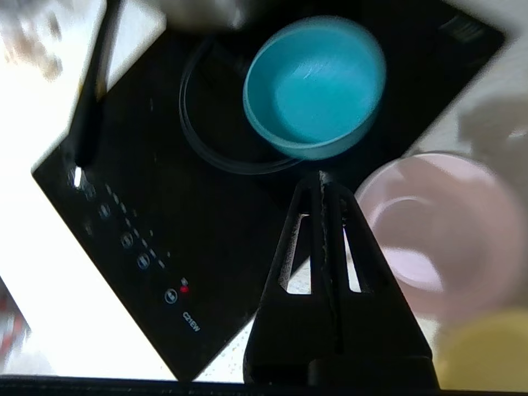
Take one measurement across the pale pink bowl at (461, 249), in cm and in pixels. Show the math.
True span ≈ 13.1 cm
Edge pixels: (415, 156), (491, 308)
Apparent span = √((491 − 415)² + (308 − 156)²) = 170 px
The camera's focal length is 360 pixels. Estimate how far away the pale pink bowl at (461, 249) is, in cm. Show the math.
Distance = focal length × true span ÷ apparent span = 360 × 13.1 ÷ 170 = 27.7 cm
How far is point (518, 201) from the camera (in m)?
0.286
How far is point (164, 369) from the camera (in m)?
0.329
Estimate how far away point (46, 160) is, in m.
0.413
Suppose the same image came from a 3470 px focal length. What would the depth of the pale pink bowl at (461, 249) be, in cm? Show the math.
Distance = focal length × true span ÷ apparent span = 3470 × 13.1 ÷ 170 = 267.4 cm
